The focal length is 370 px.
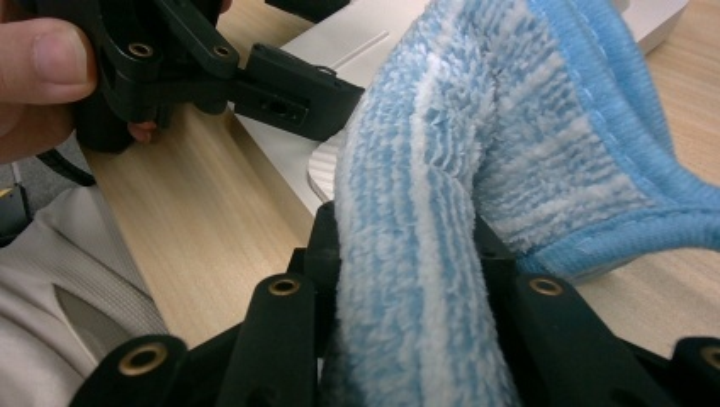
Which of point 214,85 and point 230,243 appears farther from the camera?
point 230,243

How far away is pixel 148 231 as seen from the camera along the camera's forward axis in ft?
0.527

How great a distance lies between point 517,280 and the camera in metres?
0.073

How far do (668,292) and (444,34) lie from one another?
0.327 ft

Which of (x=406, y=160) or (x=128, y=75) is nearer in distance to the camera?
(x=406, y=160)

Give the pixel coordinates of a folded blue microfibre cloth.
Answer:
(510, 128)

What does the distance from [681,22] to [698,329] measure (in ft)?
0.434

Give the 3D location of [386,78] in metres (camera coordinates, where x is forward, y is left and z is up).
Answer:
(0.089, -0.007, 0.030)

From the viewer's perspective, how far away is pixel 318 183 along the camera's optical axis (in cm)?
12.8

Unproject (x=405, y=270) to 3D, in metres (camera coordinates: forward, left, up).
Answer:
(0.065, -0.008, -0.012)

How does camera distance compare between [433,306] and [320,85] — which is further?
[320,85]

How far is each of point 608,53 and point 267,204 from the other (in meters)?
0.124

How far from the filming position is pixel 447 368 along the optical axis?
5.5 centimetres

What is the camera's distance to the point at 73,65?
110mm

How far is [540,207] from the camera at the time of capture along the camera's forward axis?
0.088m

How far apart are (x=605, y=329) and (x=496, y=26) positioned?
0.067 m

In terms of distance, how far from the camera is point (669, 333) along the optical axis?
10.3 centimetres

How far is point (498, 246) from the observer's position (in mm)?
80
